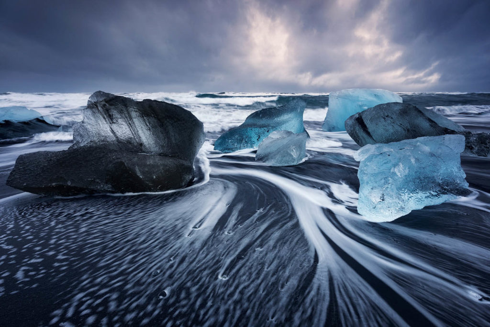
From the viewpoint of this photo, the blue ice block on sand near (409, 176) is 1740mm away.
